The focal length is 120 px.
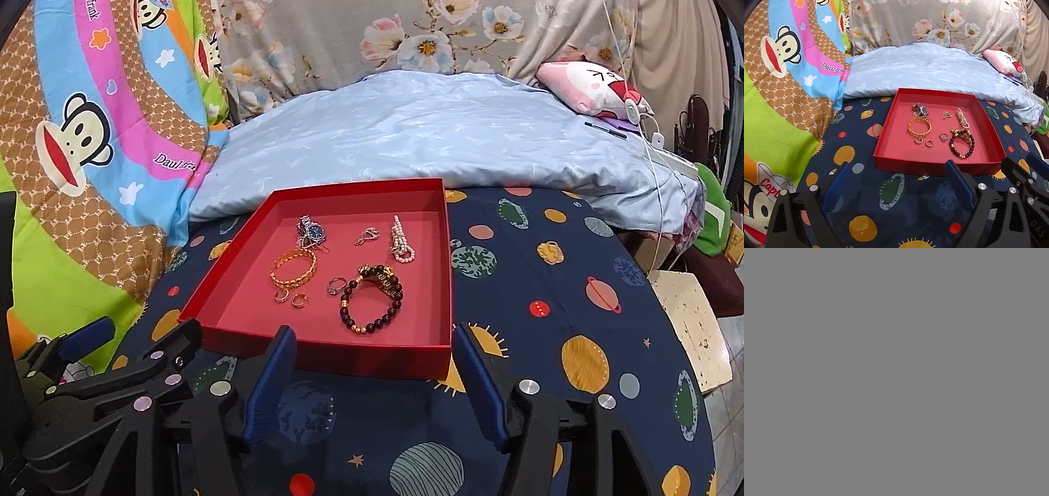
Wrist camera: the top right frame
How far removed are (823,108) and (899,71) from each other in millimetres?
347

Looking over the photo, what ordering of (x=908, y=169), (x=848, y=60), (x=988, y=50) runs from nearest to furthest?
(x=908, y=169)
(x=848, y=60)
(x=988, y=50)

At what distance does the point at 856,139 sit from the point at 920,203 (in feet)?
0.657

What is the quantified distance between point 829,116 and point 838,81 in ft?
0.494

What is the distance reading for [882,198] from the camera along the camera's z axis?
177 mm

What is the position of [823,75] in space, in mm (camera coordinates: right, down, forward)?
(-288, -194, 401)

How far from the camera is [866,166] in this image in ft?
0.736

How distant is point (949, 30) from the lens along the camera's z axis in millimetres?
779

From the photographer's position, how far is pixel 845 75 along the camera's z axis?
18.32 inches

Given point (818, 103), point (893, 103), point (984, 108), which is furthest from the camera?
point (984, 108)

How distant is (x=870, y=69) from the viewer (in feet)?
1.767

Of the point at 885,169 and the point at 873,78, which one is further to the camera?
the point at 873,78

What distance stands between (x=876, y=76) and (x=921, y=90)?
21.2 centimetres

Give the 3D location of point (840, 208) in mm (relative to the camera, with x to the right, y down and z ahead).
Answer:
(-97, 143, 158)

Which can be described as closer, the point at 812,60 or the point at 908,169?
the point at 908,169

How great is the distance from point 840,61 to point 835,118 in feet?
1.112

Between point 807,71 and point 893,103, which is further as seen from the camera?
point 807,71

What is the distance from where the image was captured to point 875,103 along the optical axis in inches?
15.39

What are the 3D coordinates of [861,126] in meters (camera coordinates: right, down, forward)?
(-0.093, 0.006, 0.314)

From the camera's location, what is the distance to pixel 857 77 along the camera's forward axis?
18.71 inches

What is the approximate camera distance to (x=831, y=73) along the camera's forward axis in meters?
0.429

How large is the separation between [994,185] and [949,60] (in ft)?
2.573

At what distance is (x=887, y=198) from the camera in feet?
0.577
